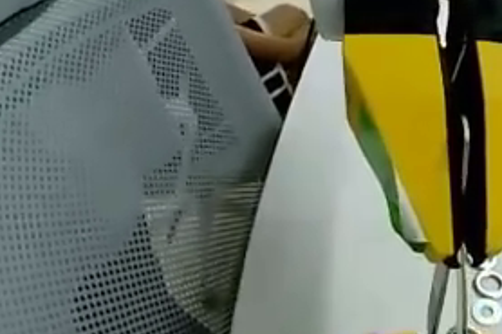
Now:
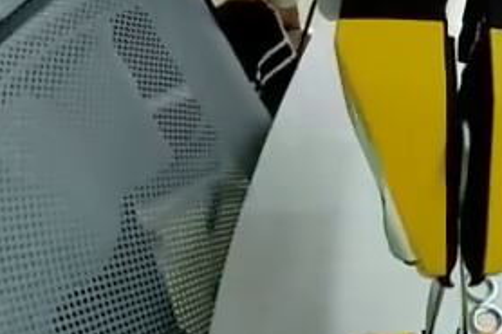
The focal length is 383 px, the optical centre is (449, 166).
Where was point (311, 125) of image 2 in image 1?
[316, 131]
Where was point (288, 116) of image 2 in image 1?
[297, 117]
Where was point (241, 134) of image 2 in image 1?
[256, 134]
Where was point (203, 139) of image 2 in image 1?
[220, 136]
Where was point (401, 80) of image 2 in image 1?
moved
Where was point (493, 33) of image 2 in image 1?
moved
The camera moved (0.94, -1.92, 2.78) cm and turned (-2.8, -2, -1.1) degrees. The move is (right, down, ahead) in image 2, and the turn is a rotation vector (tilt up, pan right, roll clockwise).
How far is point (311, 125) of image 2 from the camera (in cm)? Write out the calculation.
In image 1: (316, 131)
Lens distortion: too large to triangulate
Depth ≈ 27.3 cm
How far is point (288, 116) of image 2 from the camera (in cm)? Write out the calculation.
In image 1: (297, 117)
Lens distortion: too large to triangulate
Depth ≈ 27.7 cm
